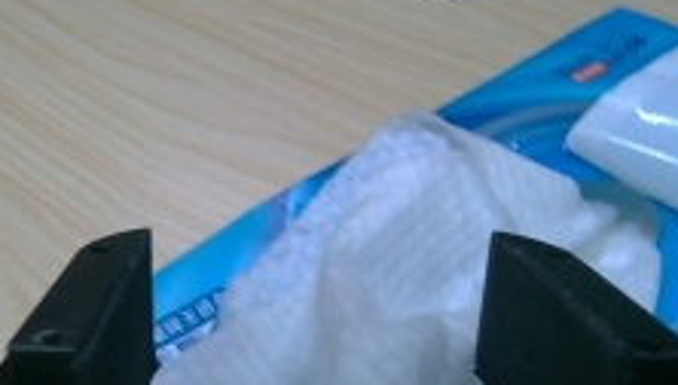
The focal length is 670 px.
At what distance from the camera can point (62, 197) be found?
0.24 meters

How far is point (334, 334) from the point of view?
11.1 cm

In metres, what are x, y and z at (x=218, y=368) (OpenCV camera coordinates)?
(-0.020, 0.029, 0.108)

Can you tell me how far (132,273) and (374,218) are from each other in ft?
0.19

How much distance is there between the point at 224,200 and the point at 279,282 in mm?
123

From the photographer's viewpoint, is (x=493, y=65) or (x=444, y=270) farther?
(x=493, y=65)

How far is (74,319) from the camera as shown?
7.0 cm

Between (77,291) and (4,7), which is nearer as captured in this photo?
(77,291)

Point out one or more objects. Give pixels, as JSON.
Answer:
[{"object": "white wipe", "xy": [340, 368]}]

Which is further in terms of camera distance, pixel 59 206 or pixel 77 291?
pixel 59 206

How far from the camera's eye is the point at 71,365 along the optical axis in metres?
0.06

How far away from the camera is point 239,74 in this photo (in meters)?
0.29

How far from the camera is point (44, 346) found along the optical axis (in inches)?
2.53

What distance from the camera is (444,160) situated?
0.462ft

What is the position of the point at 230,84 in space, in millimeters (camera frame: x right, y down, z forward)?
(-47, -47, 285)

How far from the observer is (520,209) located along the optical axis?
0.14 meters

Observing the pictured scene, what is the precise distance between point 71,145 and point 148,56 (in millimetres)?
61

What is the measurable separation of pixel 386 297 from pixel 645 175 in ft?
0.22
